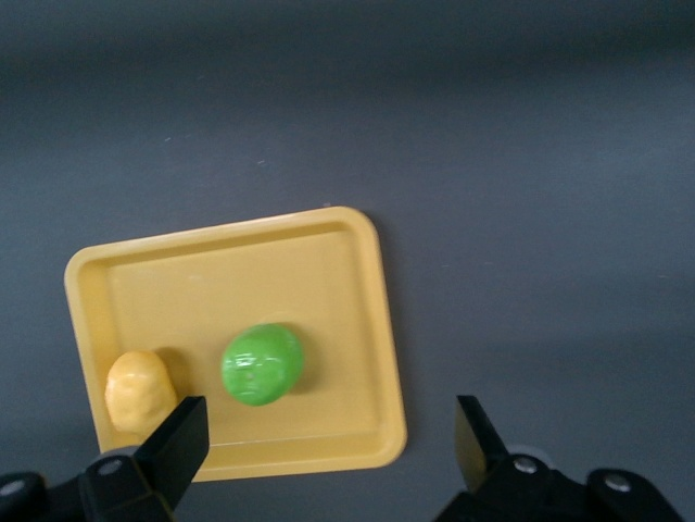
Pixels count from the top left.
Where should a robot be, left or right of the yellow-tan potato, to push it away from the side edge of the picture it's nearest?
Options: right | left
left
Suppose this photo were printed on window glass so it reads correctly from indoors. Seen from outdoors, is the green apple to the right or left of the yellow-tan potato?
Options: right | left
left
